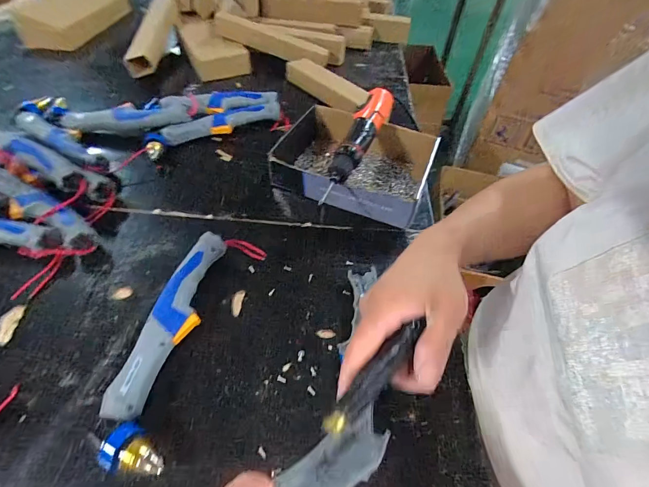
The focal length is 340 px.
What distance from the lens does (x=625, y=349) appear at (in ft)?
0.722

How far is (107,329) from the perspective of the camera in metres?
0.398

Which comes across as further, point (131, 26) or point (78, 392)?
point (131, 26)

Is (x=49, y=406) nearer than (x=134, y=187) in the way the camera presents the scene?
Yes

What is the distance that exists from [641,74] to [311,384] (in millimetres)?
408

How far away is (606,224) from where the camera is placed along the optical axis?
253 mm

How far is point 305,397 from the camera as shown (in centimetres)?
35.9

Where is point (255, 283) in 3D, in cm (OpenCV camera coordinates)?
(-9.3, 5.3, 45.0)

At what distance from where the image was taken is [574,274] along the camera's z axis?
26.4cm

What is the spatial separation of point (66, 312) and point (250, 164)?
0.351 m

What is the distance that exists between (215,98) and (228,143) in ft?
0.403

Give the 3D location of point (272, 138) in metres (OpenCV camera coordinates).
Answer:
(-0.102, -0.206, 0.661)

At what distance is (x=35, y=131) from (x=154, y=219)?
1.062ft

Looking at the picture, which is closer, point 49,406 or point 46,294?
point 49,406

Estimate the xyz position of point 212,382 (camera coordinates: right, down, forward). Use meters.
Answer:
(-0.123, 0.152, 0.369)

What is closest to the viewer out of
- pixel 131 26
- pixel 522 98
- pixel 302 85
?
pixel 302 85

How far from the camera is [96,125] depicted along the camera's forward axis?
625mm

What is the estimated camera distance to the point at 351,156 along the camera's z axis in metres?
0.494

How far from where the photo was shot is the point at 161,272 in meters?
0.458

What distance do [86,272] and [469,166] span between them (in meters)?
1.408

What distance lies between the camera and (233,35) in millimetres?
807

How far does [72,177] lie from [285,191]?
32.1cm

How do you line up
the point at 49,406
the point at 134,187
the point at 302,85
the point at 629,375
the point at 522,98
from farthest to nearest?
the point at 522,98 → the point at 302,85 → the point at 134,187 → the point at 49,406 → the point at 629,375
